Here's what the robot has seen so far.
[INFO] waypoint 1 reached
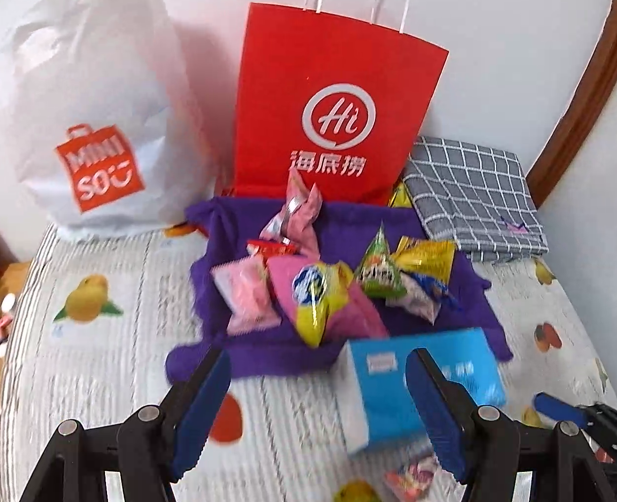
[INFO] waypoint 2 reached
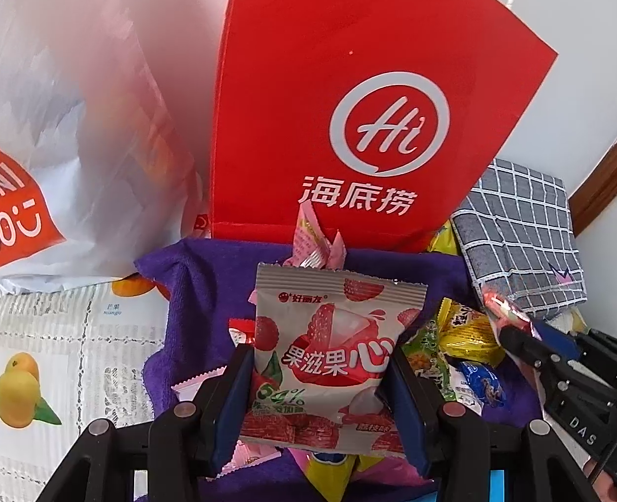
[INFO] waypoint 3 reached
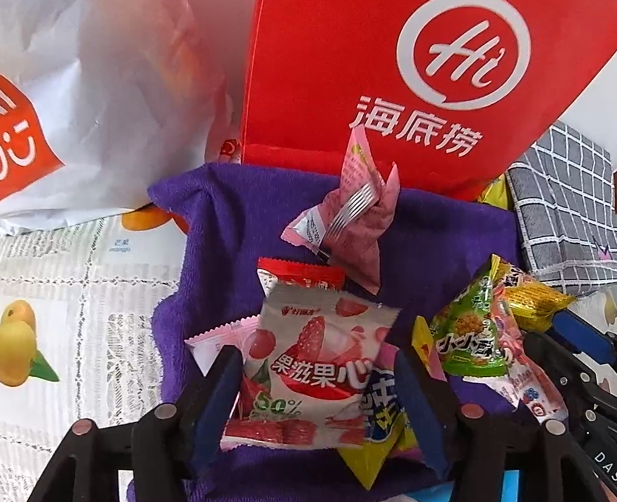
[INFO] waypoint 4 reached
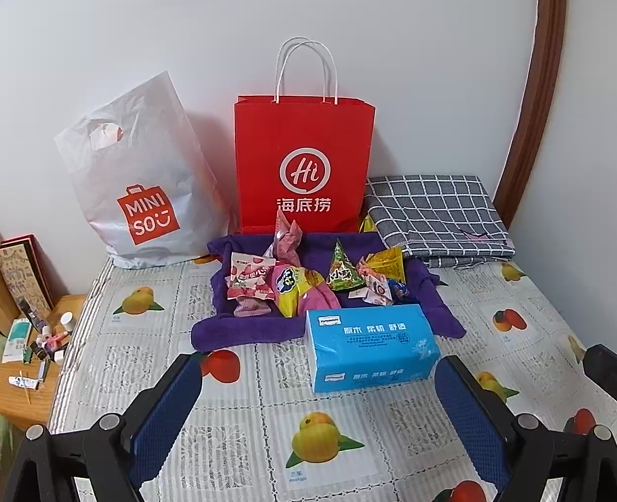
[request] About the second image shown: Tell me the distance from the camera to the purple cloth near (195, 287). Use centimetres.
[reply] 21.9 centimetres
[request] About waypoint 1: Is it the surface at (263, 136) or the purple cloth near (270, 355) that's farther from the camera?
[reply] the surface at (263, 136)
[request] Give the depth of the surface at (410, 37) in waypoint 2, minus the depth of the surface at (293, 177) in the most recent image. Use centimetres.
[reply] -36.6 centimetres
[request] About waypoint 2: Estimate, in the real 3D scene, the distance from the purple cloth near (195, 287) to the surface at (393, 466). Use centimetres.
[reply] 18.8 centimetres
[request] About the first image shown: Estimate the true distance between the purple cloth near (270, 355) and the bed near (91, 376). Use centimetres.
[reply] 17.9 centimetres
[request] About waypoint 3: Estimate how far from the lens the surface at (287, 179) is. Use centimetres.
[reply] 20.5 centimetres
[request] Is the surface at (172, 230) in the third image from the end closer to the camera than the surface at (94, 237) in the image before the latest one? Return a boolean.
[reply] false
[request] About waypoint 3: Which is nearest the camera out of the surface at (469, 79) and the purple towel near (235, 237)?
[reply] the surface at (469, 79)
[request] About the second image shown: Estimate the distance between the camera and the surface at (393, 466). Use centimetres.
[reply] 14.5 centimetres
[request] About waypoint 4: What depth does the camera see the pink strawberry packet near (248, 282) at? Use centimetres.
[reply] 41.3 centimetres
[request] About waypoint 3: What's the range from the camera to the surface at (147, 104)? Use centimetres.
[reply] 13.2 centimetres
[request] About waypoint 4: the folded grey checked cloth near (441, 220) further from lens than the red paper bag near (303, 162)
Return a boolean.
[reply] true
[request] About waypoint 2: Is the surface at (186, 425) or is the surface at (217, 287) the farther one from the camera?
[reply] the surface at (217, 287)
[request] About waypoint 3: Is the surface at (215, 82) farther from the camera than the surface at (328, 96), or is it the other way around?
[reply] the surface at (215, 82)
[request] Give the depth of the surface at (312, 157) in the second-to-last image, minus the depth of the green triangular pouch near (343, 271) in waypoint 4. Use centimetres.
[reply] -25.3 centimetres
